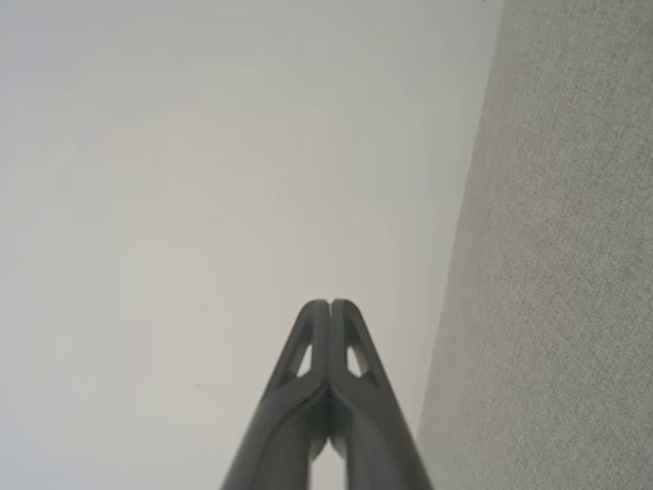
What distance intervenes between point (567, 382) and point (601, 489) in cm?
4.7

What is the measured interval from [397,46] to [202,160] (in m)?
0.26

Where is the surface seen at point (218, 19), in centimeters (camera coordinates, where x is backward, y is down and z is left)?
(-53.4, -24.6, 11.8)

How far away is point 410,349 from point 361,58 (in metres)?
0.42

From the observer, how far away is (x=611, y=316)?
193 mm

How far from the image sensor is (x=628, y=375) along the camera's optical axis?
0.18 meters

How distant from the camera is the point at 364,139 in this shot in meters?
0.60

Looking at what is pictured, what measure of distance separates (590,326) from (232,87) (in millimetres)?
464

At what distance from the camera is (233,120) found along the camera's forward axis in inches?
22.26

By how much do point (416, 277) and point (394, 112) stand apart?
0.763 ft

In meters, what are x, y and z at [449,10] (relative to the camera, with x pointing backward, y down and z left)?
(-0.543, -0.260, -0.136)

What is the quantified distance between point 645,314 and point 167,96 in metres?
0.52

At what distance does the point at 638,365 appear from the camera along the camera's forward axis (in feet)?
0.58

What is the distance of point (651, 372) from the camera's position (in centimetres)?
17.0

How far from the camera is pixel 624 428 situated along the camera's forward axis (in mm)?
182

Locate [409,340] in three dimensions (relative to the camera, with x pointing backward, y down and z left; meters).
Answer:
(-0.731, 0.147, -0.126)

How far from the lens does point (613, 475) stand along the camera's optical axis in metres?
0.19

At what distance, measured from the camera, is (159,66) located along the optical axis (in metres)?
0.54
